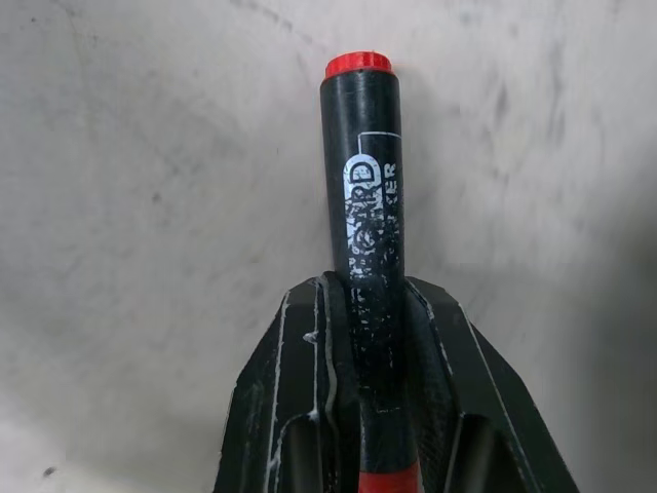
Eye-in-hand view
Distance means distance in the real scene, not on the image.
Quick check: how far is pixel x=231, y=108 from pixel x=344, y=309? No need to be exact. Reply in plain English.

Taking depth into account, pixel x=231, y=108 and pixel x=344, y=309 are 57 mm apart.

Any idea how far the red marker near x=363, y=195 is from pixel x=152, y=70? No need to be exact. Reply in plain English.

Measured in 3D, the distance from the red marker near x=363, y=195 to pixel x=152, y=70 is 60 mm.

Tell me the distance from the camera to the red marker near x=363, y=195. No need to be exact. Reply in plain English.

The range from the camera to the red marker near x=363, y=195 is 85 mm.

